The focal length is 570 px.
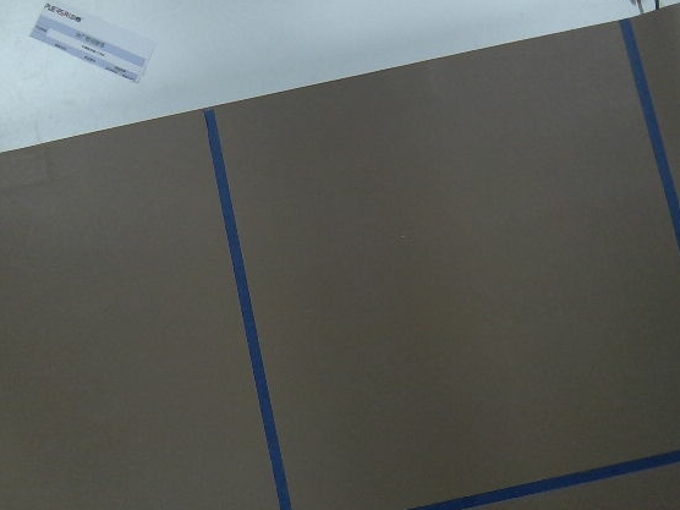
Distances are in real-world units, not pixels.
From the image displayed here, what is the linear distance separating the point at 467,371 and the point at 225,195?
27.5 cm

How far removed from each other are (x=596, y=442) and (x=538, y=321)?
0.388ft

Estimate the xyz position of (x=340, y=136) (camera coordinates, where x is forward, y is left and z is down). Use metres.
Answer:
(0.531, -0.001, -0.111)

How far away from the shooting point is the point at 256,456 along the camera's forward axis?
1.677 ft

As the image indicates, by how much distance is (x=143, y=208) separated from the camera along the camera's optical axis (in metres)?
0.533

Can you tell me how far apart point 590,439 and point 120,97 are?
1.975 feet

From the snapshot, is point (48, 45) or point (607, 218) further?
point (48, 45)

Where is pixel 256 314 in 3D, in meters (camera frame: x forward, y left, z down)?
(0.521, 0.077, 0.055)

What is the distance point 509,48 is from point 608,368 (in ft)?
1.017

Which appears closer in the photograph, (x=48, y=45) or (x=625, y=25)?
(x=625, y=25)

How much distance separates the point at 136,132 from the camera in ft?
1.766

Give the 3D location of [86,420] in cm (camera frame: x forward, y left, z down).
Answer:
(51.9, 23.0, 15.0)

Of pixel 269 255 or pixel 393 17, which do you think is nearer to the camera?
pixel 269 255

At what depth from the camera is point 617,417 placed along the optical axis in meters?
0.502

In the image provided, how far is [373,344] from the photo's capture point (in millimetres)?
515

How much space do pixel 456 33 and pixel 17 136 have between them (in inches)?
20.06

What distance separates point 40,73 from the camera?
25.76 inches

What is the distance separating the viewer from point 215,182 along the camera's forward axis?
0.532 metres

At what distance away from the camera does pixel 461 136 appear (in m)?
0.527

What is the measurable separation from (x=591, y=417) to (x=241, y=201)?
14.71 inches

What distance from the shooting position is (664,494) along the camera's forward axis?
19.49 inches
